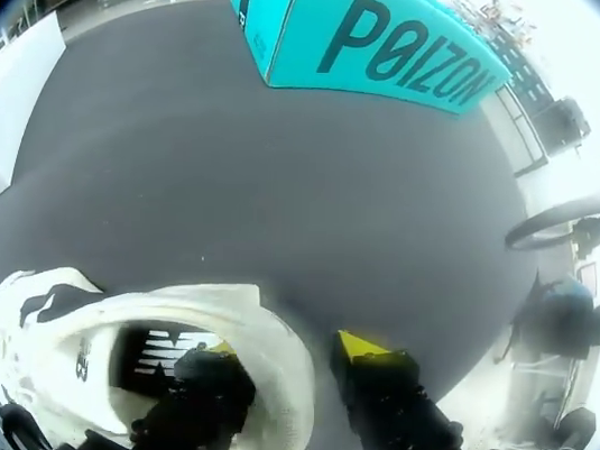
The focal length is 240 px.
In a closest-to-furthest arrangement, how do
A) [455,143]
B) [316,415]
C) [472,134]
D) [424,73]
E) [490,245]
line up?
1. [316,415]
2. [424,73]
3. [490,245]
4. [455,143]
5. [472,134]

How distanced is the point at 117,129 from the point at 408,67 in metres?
0.329

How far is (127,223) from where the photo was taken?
0.149m

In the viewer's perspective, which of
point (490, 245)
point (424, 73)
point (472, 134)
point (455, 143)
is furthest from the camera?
point (472, 134)

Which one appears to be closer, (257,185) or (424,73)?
(257,185)

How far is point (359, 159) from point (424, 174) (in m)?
0.098

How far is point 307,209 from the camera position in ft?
0.647

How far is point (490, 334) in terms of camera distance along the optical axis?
24.0 centimetres

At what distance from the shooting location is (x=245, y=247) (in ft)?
0.569

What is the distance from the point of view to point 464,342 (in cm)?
21.8

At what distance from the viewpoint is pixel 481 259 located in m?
0.263

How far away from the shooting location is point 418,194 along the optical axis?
24.7cm

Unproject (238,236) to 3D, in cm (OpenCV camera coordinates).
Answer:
(-4.6, 0.8, 17.4)

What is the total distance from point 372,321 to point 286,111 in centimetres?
21.6

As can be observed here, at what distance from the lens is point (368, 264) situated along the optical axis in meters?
0.201

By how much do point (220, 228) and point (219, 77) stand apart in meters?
0.169

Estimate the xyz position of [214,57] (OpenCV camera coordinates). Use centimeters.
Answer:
(-10.0, -20.1, 21.7)

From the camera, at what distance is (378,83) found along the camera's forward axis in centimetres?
25.1

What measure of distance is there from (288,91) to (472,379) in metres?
0.441

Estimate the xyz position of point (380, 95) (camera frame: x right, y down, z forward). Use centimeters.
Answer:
(11.0, -18.0, 27.9)

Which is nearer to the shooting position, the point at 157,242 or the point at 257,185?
the point at 157,242

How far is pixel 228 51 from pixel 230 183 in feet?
0.629

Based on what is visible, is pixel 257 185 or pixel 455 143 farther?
pixel 455 143
